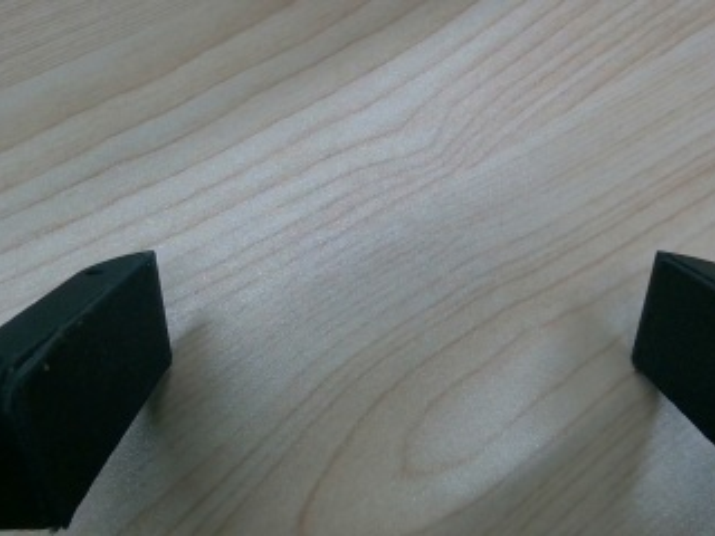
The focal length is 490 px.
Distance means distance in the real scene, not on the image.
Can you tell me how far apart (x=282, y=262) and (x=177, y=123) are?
4.3 centimetres

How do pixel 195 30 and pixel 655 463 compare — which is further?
pixel 195 30

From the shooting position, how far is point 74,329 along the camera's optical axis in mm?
56

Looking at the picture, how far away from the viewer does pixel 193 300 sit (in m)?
0.09

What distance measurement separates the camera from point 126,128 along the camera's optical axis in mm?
109

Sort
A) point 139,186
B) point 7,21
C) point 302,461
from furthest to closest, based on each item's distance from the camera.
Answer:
point 7,21 > point 139,186 > point 302,461

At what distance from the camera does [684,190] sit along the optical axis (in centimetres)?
10.3

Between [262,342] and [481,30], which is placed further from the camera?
[481,30]

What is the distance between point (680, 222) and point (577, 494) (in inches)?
2.38

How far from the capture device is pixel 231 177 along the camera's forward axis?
0.339ft

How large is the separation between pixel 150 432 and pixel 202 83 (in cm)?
7.8

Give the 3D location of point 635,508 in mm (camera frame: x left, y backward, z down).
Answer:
(-45, -77, 39)

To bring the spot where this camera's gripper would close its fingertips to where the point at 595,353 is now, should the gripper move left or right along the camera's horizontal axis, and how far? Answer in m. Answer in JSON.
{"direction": "right", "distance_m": 0.033}

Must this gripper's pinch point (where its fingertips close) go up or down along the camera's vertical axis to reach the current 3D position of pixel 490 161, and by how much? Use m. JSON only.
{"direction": "up", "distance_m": 0.025}

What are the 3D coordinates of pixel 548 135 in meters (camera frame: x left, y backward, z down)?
(-0.043, -0.109, -0.030)

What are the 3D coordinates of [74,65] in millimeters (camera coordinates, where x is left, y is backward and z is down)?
(68, -117, -49)

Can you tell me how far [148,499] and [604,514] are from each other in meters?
0.07

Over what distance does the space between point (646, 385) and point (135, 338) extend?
0.09 m

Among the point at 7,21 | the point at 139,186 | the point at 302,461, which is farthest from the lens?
the point at 7,21

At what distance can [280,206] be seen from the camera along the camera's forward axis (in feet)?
0.33

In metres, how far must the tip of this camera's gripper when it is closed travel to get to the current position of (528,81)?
0.06

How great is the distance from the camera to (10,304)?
0.09 metres

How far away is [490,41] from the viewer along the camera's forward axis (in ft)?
0.40

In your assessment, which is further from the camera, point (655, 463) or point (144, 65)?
point (144, 65)

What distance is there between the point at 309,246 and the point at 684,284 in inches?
2.49

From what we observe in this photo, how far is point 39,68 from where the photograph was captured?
11.6 centimetres

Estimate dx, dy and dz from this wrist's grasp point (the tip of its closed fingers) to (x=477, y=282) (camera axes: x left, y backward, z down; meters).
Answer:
(-0.012, 0.018, 0.001)
